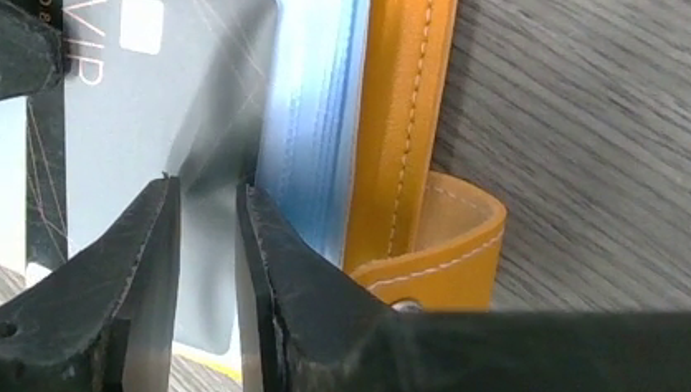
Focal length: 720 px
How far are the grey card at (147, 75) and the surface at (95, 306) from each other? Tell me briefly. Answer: About 0.074 m, straight-line.
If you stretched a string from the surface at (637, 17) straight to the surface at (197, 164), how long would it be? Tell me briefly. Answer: Around 0.084 m.
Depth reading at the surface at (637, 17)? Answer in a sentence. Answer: It's 0.116 m away.
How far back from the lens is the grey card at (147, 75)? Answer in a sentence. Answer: It's roughly 0.144 m from the lens.
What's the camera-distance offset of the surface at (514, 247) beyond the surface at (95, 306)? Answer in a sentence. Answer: The gap is 0.056 m.
